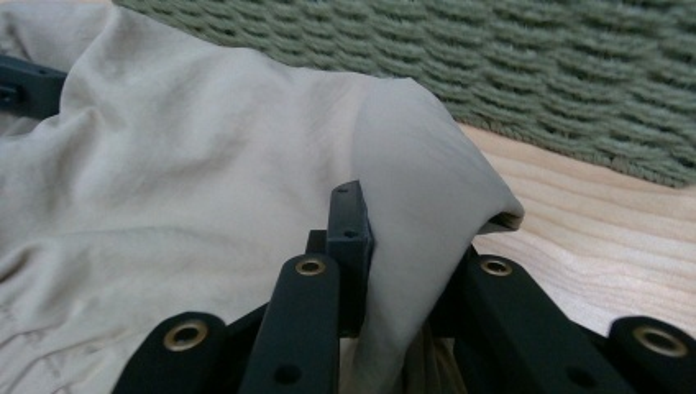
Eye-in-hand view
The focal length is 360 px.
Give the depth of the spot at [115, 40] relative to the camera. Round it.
The depth is 6 inches.
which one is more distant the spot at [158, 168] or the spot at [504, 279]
It would be the spot at [158, 168].
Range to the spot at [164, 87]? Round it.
Roughly 7 inches.
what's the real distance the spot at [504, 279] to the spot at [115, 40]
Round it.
Roughly 8 inches in a straight line.
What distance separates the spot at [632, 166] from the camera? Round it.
The depth is 6 inches.
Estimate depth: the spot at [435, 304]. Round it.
Roughly 3 inches from the viewpoint.
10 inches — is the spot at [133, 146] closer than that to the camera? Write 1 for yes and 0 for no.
1
